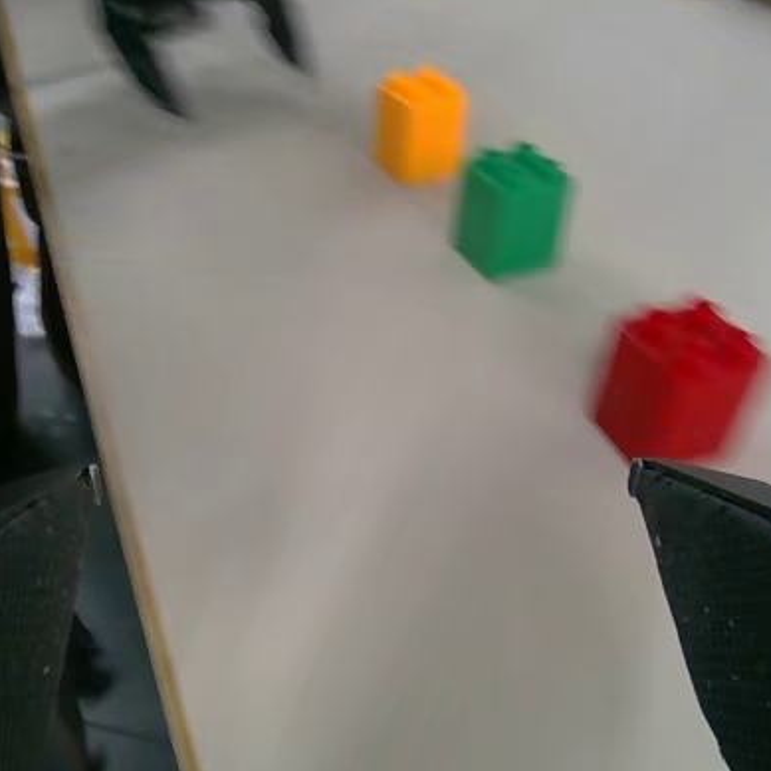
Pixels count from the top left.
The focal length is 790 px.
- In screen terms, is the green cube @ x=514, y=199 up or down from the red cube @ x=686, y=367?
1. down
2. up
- 2. up
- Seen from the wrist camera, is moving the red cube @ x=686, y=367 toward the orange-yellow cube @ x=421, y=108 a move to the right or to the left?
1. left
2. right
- 1. left
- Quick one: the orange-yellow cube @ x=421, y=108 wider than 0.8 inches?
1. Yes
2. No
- 1. Yes
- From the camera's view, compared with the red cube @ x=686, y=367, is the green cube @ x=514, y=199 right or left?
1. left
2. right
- 1. left
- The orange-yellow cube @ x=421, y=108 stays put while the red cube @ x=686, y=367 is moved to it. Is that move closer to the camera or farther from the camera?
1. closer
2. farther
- 2. farther
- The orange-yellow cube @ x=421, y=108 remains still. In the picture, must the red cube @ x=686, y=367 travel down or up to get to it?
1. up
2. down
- 1. up
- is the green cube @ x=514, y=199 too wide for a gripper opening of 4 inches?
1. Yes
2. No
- 2. No
